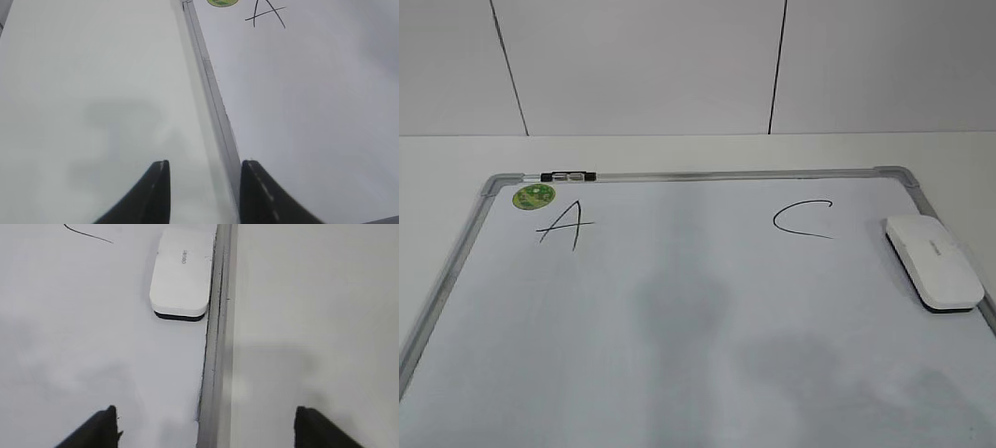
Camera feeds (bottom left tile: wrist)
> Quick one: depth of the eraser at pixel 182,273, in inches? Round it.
Approximately 15 inches.
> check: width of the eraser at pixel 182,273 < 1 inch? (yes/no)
No.
